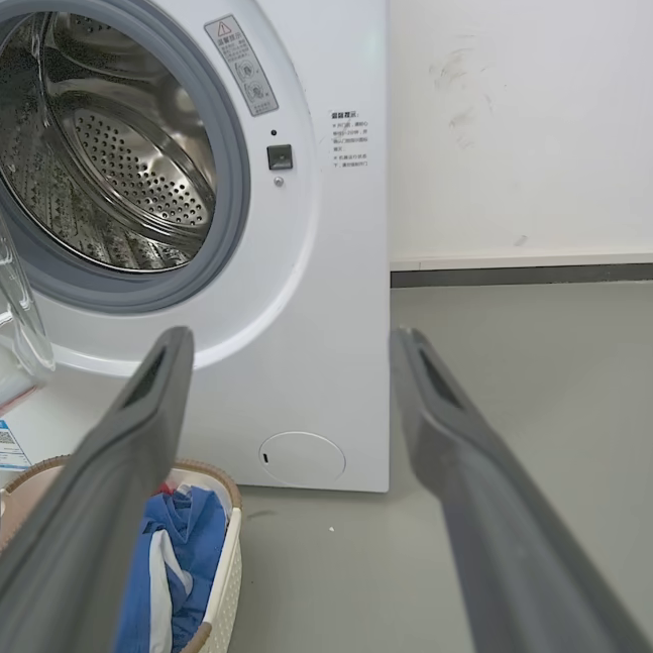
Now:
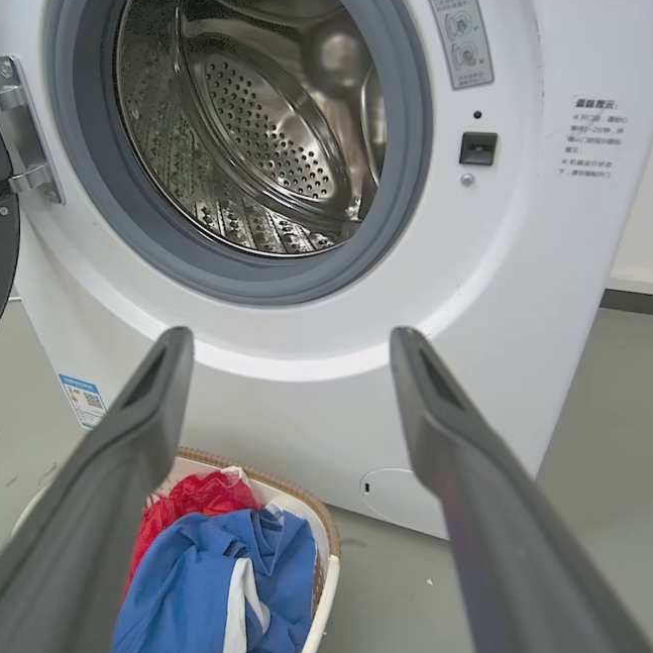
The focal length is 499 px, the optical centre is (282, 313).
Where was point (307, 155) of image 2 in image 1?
[178, 188]
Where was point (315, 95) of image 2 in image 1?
[175, 136]
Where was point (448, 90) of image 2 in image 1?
[249, 117]
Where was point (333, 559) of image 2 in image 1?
[236, 511]
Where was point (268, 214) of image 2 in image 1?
[151, 243]
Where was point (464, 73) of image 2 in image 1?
[257, 103]
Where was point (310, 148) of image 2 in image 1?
[180, 182]
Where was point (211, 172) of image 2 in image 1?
[92, 212]
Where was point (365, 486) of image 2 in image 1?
[264, 457]
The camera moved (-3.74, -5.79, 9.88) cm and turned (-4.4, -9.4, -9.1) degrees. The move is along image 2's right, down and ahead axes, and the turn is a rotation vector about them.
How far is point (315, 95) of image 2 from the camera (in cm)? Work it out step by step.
In image 1: (175, 136)
Lens distortion: small
With the camera's turn undone = (175, 136) rotated by (4.4, 9.4, 9.1) degrees = (289, 87)
Disparity in x = 289 - 315 = -26 px
Pixels from centre = 289 - 282 = 7 px
Depth = (focal length · move right - pixels from centre · move ahead) / disparity = (499 · (-3.74) - 7 · 9.88) / (-26) = (-1866.26 - 69.16) / (-26) = -1935.42 / (-26) = 74.4 cm
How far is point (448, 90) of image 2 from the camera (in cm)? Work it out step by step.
In image 1: (249, 117)
Lens distortion: small
With the camera's turn undone = (249, 117) rotated by (4.4, 9.4, 9.1) degrees = (367, 73)
Disparity in x = 367 - 448 = -81 px
Pixels from centre = 367 - 282 = 85 px
Depth = (focal length · move right - pixels from centre · move ahead) / disparity = (499 · (-3.74) - 85 · 9.88) / (-81) = (-1866.26 - 839.8) / (-81) = -2706.06 / (-81) = 33.4 cm
